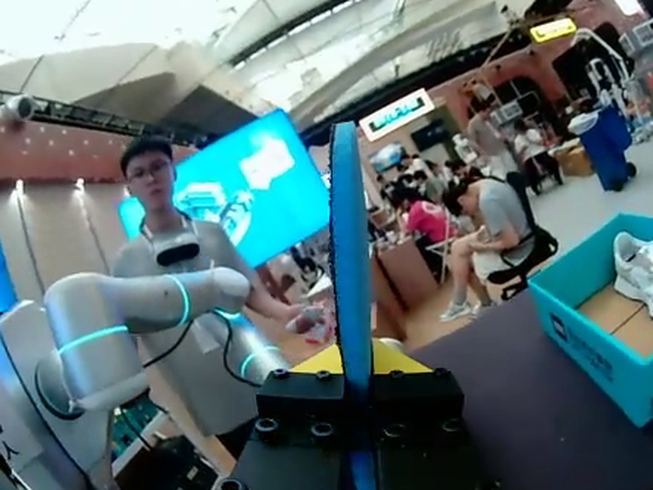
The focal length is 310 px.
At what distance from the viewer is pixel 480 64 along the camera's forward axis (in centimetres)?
538.8

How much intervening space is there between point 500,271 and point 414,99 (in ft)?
18.699

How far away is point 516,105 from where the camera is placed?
4282mm

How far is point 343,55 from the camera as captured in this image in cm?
553.9

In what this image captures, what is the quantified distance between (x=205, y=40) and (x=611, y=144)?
573.2 centimetres

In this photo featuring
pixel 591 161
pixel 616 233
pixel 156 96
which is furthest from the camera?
pixel 156 96

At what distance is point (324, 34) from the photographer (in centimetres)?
491.5

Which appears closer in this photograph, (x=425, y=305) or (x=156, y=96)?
(x=425, y=305)

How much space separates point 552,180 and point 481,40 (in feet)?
12.779

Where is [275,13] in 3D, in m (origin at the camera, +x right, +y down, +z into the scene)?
(-0.982, -3.844, 4.124)

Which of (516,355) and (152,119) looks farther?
(152,119)

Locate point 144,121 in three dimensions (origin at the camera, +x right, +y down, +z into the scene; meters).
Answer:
(-3.379, -2.150, 4.624)

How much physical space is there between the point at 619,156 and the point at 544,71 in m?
4.121

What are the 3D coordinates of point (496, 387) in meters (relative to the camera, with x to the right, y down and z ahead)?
(0.323, 0.289, 0.497)

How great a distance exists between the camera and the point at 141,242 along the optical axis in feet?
2.694

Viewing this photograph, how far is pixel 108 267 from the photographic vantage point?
247.2cm

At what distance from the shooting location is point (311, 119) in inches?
253.61

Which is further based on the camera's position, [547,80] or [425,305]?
[547,80]

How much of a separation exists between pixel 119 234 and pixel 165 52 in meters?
2.930

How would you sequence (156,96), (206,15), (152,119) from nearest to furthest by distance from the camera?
1. (206,15)
2. (156,96)
3. (152,119)

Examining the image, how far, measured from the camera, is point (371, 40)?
5347 millimetres

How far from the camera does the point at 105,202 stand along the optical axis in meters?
2.765

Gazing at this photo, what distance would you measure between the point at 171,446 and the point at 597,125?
4.537m
